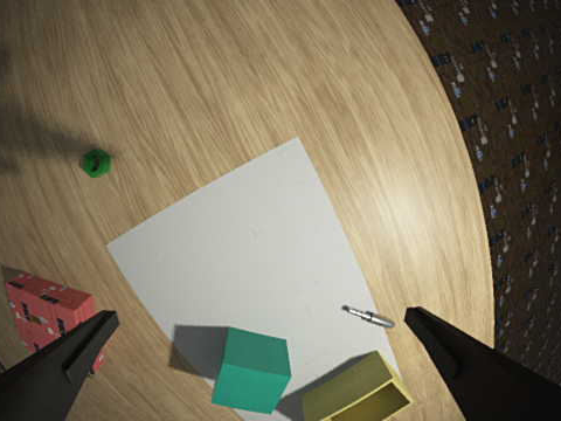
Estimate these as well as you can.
1. distance the block seen at (251, 372) and the bin seen at (355, 390)
I need it in centimetres.
13.4 cm
2. Depth of the spot at pixel (448, 394) minus depth of the block seen at (251, 372) in centimetres?
11.8 cm
3. Please estimate how far the plug seen at (373, 318) lies from the nut seen at (90, 163). I need it in centimetres.
33.6 cm
